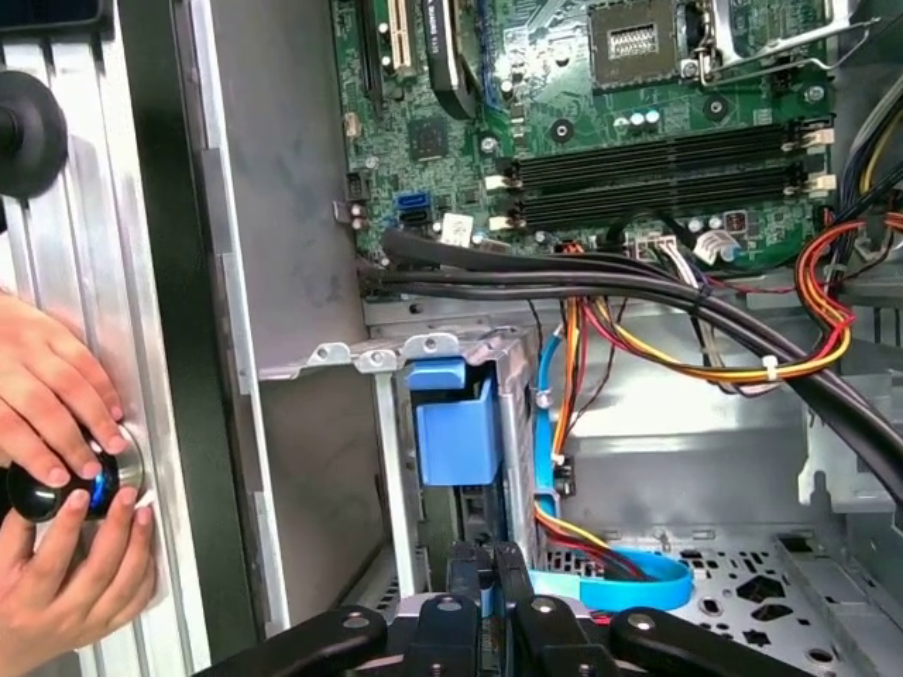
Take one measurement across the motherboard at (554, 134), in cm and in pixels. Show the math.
Actual size ≈ 23.9 cm
Edges: (344, 134), (831, 134)
Size in pixels = 831 − 344 = 487 px
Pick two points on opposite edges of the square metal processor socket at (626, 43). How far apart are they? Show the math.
Actual size ≈ 4.1 cm
Edges: (590, 47), (676, 39)
Size in pixels = √((676 − 590)² + (47 − 39)²) = 86 px
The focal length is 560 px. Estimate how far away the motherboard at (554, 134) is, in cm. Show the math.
Distance from the camera = focal length × actual size ÷ size in pixels = 560 × 23.9 ÷ 487 = 27.5 cm
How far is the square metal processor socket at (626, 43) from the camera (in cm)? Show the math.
Distance from the camera = focal length × actual size ÷ size in pixels = 560 × 4.1 ÷ 86 = 26.7 cm
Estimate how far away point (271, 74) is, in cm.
24.8
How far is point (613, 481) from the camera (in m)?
0.320
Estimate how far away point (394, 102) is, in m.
0.307
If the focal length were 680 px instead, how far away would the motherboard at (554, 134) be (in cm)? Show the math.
Distance from the camera = focal length × actual size ÷ size in pixels = 680 × 23.9 ÷ 487 = 33.4 cm
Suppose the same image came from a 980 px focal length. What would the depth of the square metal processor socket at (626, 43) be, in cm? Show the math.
Distance from the camera = focal length × actual size ÷ size in pixels = 980 × 4.1 ÷ 86 = 46.7 cm
